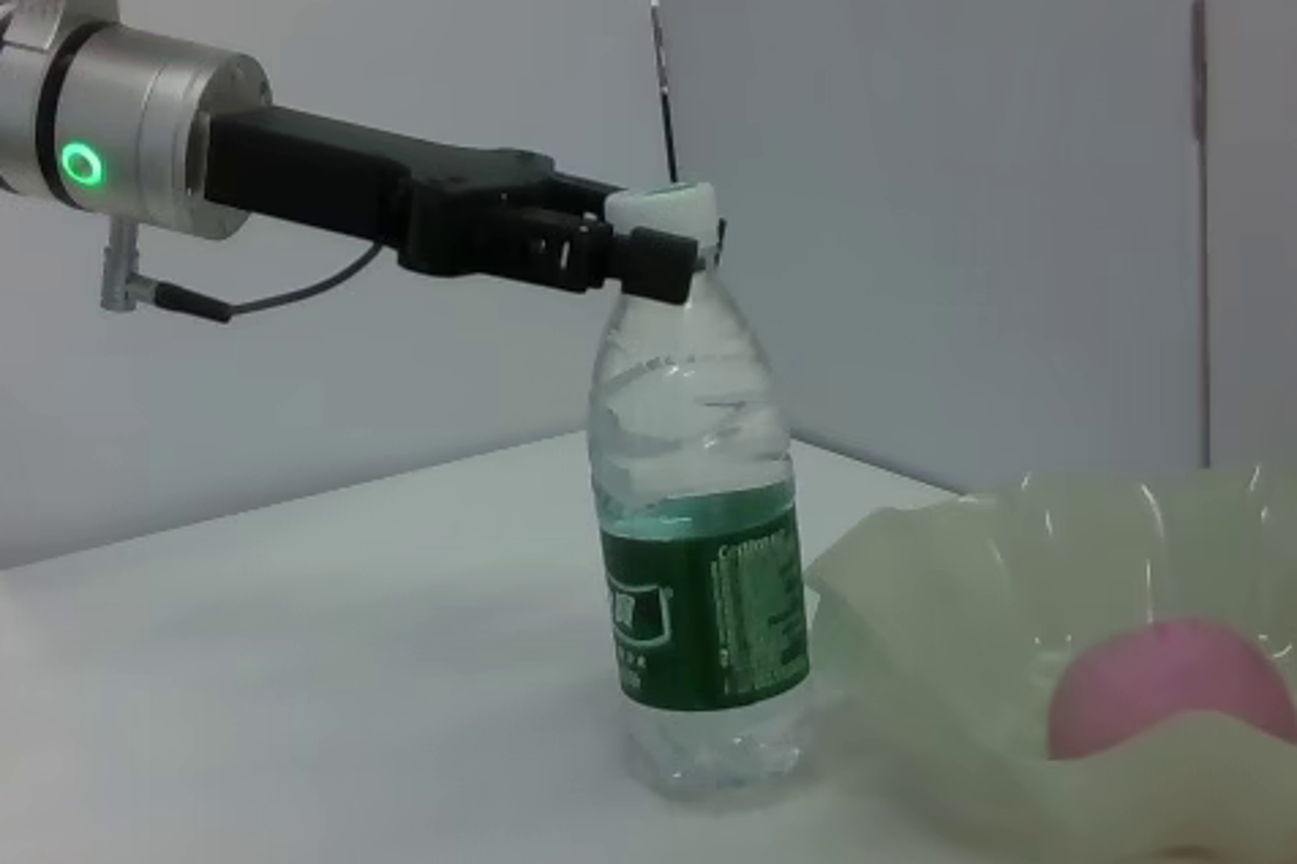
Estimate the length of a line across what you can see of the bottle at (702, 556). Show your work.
True size ≈ 17.8 cm
Edges: (661, 190), (728, 789)
Size in pixels = √((728 - 661)² + (789 - 190)²) = 603 px
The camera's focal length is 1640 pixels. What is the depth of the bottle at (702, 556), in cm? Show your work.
Distance from the camera = focal length · true size / size in pixels = 1640 · 17.8 / 603 = 48.4 cm
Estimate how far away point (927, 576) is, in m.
0.545
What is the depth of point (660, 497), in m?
0.472
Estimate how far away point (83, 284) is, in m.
0.804
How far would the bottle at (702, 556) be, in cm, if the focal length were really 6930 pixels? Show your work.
Distance from the camera = focal length · true size / size in pixels = 6930 · 17.8 / 603 = 204.6 cm
